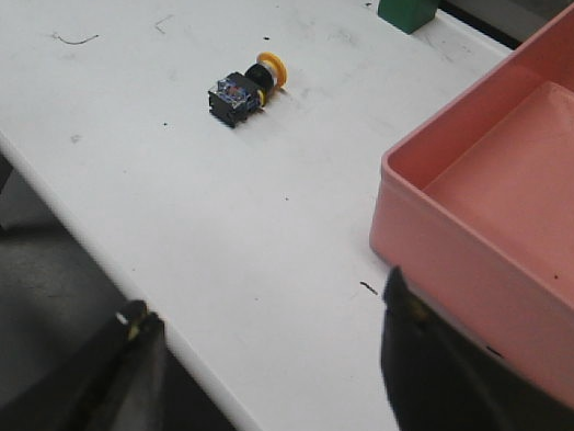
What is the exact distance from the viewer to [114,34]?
56.3 cm

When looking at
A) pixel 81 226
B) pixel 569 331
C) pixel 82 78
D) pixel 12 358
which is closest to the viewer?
pixel 569 331

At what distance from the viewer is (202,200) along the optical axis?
454 mm

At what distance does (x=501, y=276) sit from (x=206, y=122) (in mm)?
293

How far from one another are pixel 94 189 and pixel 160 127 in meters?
0.09

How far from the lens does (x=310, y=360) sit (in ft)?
1.27

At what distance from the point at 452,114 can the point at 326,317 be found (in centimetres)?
17.8

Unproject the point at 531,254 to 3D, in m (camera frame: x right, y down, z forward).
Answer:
(0.194, 0.031, 0.446)

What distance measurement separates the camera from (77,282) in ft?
3.85

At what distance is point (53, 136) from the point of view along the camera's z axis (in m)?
0.48

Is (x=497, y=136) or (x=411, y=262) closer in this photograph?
(x=411, y=262)

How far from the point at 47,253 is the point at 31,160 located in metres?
0.83

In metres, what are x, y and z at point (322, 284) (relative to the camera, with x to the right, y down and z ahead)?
(0.027, 0.053, 0.420)

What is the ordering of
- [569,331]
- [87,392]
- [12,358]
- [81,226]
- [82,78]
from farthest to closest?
[12,358]
[82,78]
[81,226]
[569,331]
[87,392]

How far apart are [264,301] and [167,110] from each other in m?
0.22

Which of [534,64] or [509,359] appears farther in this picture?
[534,64]

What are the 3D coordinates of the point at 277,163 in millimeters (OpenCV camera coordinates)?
(-8, -47, 485)

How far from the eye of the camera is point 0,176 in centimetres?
116.3

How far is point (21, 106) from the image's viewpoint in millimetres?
493

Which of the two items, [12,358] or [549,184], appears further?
[12,358]

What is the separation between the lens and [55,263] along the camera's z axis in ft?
3.92

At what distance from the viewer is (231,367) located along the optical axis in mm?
378

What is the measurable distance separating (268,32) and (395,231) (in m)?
0.30
